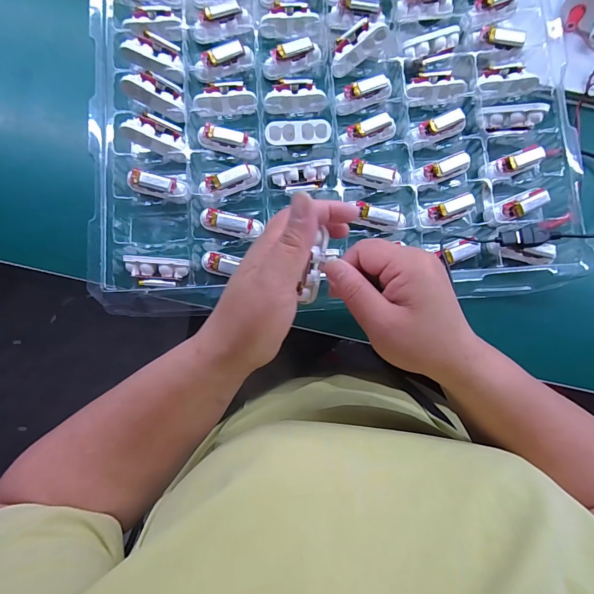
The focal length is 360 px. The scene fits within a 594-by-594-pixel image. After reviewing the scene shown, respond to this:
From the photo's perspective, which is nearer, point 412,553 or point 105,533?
point 412,553

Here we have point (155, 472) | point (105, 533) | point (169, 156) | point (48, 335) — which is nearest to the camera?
point (105, 533)

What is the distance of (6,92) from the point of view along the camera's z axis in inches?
14.57

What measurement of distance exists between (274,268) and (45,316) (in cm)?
108.0

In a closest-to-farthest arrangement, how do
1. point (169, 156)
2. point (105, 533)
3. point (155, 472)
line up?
point (105, 533) < point (155, 472) < point (169, 156)

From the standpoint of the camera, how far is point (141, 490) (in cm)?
25.9

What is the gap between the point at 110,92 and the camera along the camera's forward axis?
0.34 meters

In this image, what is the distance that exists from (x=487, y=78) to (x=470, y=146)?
72 mm

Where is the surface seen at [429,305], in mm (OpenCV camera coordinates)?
(84, 5, 229)

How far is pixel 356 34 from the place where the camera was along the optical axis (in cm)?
36.2

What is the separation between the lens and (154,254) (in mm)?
350

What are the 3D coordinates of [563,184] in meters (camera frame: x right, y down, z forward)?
(0.251, -0.106, 0.340)

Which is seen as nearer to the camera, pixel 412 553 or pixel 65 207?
pixel 412 553

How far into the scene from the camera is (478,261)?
1.185 feet

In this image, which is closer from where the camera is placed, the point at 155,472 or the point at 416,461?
the point at 416,461

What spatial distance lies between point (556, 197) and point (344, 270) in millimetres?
250

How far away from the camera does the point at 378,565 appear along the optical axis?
0.579ft

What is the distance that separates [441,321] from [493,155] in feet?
0.81

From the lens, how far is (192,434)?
0.867 feet

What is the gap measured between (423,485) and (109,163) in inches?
14.44

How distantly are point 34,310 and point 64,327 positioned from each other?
0.09 meters

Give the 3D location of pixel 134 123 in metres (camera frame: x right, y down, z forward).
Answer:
(-0.152, -0.162, 0.338)

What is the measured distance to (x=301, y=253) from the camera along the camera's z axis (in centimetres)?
21.2
